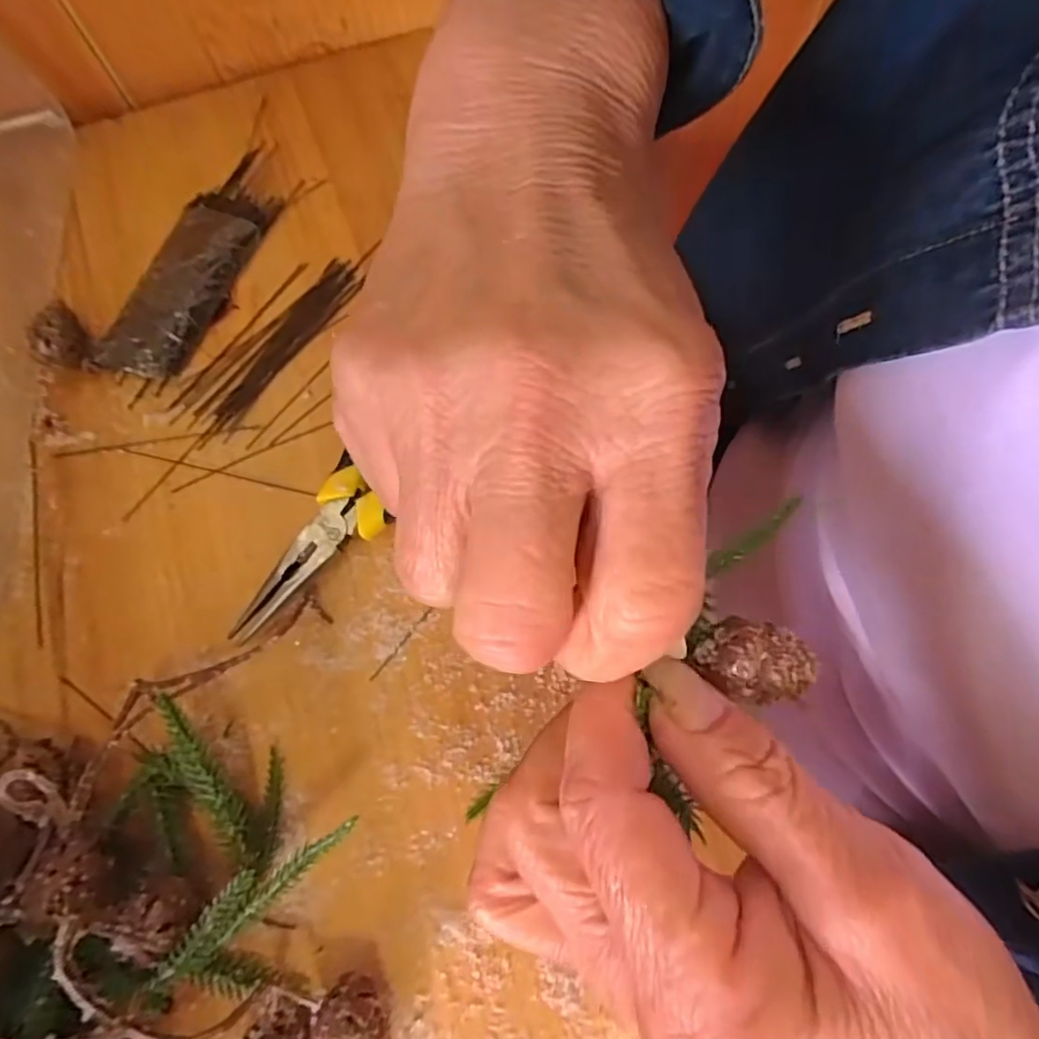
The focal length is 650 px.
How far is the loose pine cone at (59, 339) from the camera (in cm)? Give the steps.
Opposite edges: (59, 299), (59, 368)
Actual size ~ 3.3 cm
Size in the image = 368 - 299 = 69 px
Depth = focal length * actual size / size in the image = 650 * 3.3 / 69 = 31.1 cm
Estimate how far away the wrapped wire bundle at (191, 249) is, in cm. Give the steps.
Opposite edges: (260, 144), (111, 372)
Actual size ~ 14.0 cm
Size in the image = sqrt((260 - 111)**2 + (372 - 144)**2) = 272 px
Depth = focal length * actual size / size in the image = 650 * 14.0 / 272 = 33.5 cm
